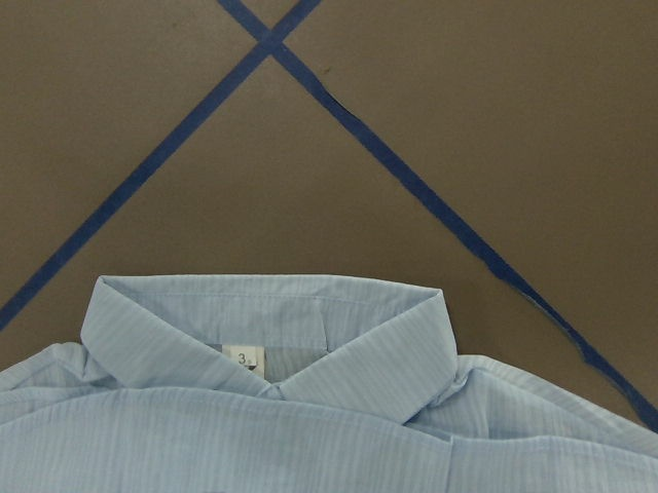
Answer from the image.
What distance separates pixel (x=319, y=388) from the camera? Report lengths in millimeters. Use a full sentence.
From where the picture was taken, pixel (x=319, y=388) is about 238 mm away.
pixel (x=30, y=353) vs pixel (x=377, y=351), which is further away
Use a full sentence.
Seen from the camera, of pixel (x=30, y=353) and pixel (x=377, y=351) the further one is pixel (x=30, y=353).
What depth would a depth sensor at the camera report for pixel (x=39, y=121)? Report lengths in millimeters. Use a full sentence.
From the look of it, pixel (x=39, y=121) is 295 mm from the camera.
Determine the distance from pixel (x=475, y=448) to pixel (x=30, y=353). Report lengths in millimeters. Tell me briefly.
Pixel (x=475, y=448) and pixel (x=30, y=353) are 260 mm apart.
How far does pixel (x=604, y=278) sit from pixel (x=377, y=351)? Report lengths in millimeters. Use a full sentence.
A straight line from pixel (x=377, y=351) to pixel (x=604, y=278) would be 133 mm long.
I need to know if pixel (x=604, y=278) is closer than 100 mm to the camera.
No
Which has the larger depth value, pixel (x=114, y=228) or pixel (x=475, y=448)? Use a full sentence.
As for pixel (x=114, y=228) and pixel (x=475, y=448), the farther away is pixel (x=114, y=228).
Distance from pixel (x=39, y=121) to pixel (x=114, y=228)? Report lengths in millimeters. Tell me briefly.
The estimated distance from pixel (x=39, y=121) to pixel (x=114, y=228) is 84 mm.
